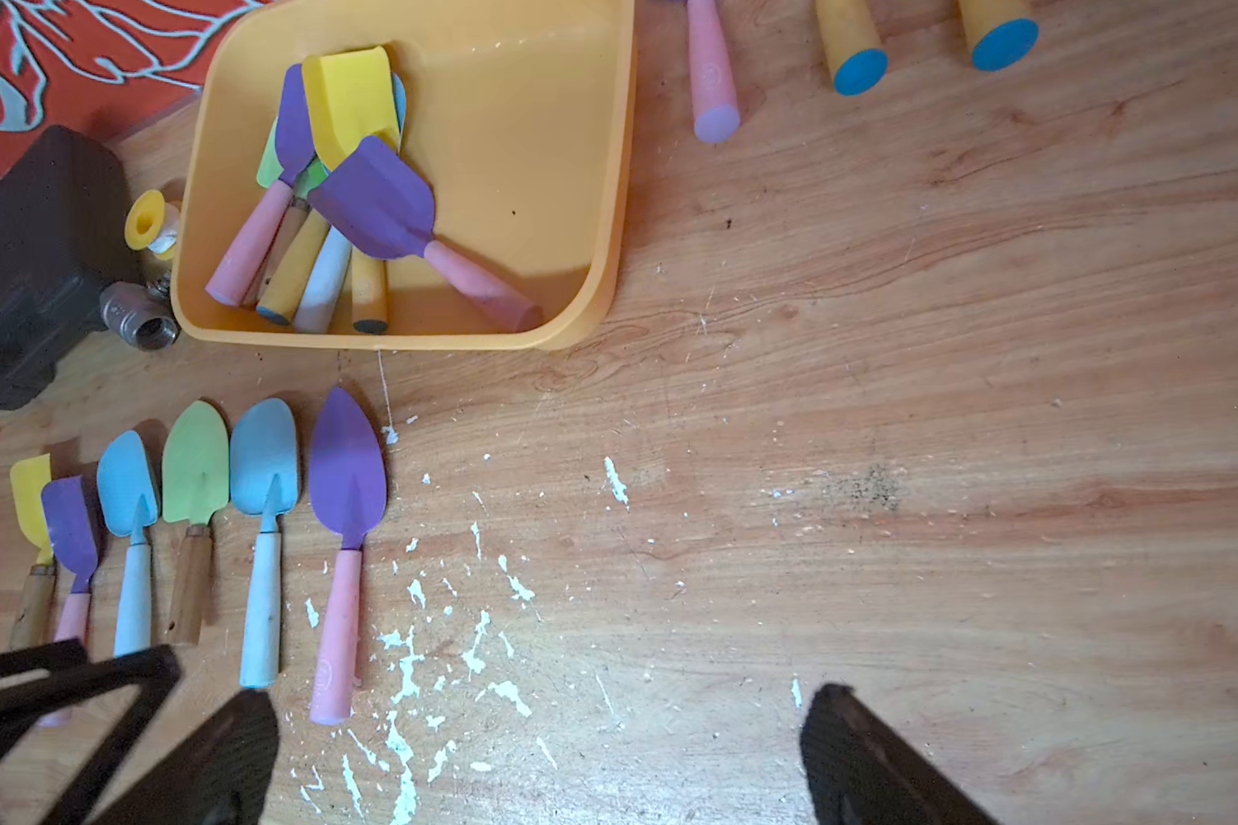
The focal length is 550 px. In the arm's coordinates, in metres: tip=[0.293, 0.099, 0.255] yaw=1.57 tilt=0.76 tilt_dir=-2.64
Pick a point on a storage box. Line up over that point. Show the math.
Storage box: pixel (536, 92)
Spot straight below the gripper: (721, 580)
Error right in the image ≈ -0.110 m
Error up in the image ≈ 0.309 m
Image right, in the arm's axes = (cos(yaw), sin(yaw)) = (cos(1.57), sin(1.57)) = (0.001, 1.000)
Image up, in the arm's axes = (-sin(yaw), cos(yaw)) = (-1.000, 0.001)
Move = error right × image right + error up × image up = -0.110 × (0.001, 1.000) + 0.309 × (-1.000, 0.001) = (-0.309, -0.110) m
Goal = tip + move = (0.293, 0.099) + (-0.309, -0.110) = (-0.016, -0.011) m
Distance to move = √((-0.309)² + (-0.110)²) = 0.328 m
Lined up before the move (within 0.02 m)? 0.328 ≥ 0.02, so no
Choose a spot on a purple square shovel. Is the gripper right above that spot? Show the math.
Purple square shovel: pixel (380, 207)
Spot straight below the gripper: (721, 580)
Error right in the image ≈ -0.227 m
Error up in the image ≈ 0.241 m
Image right, in the arm's axes = (cos(yaw), sin(yaw)) = (cos(1.57), sin(1.57)) = (0.001, 1.000)
Image up, in the arm's axes = (-sin(yaw), cos(yaw)) = (-1.000, 0.001)
Move = error right × image right + error up × image up = -0.227 × (0.001, 1.000) + 0.241 × (-1.000, 0.001) = (-0.241, -0.227) m
Goal = tip + move = (0.293, 0.099) + (-0.241, -0.227) = (0.052, -0.128) m
Distance to move = √((-0.241)² + (-0.227)²) = 0.331 m
Lined up (within 0.02 m)? 0.331 ≥ 0.02, so no
